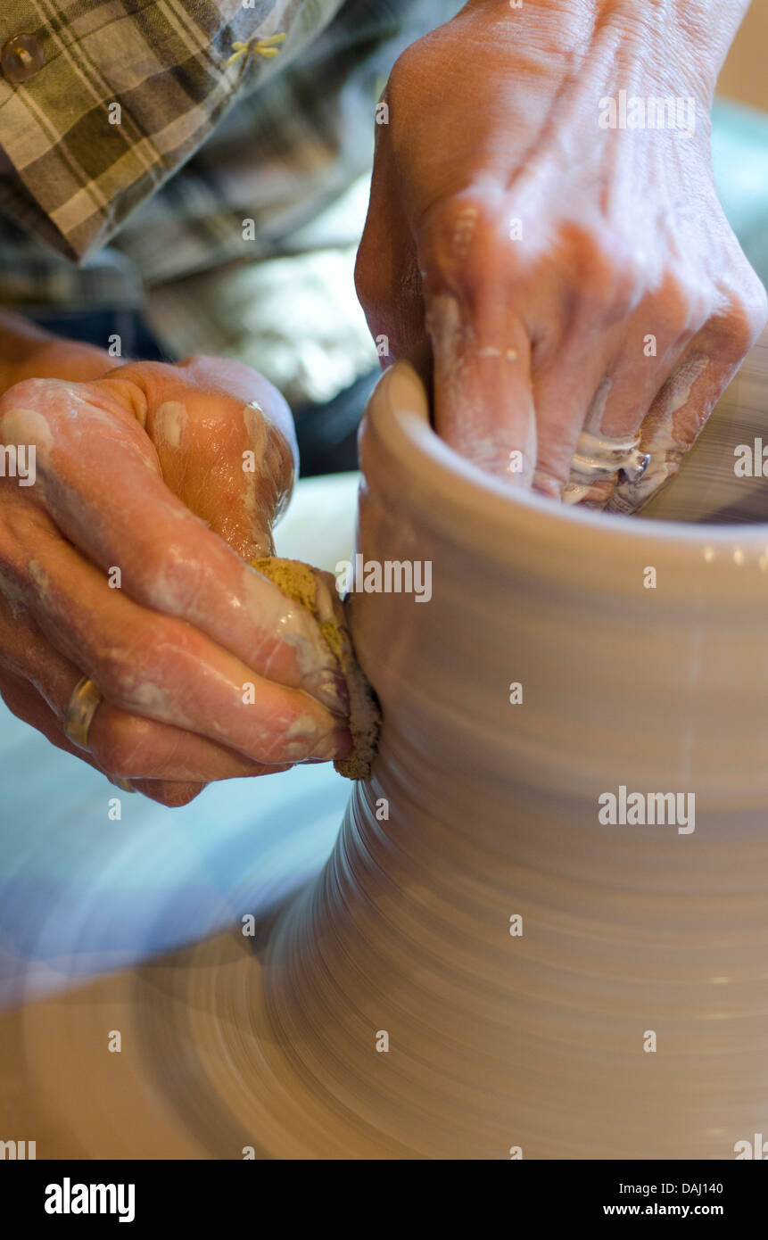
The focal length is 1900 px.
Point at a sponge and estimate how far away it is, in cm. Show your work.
Location: (342, 648)
Edges: (295, 559), (370, 772)
Span in the image = √((370 − 295)² + (772 − 559)²) = 226 px
Actual span ≈ 6.3 cm
Distance = focal length × actual span ÷ span in the image = 1900 × 6.3 ÷ 226 = 53.0 cm
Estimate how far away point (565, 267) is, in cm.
51.2
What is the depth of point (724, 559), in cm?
44.3
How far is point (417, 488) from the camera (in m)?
0.469
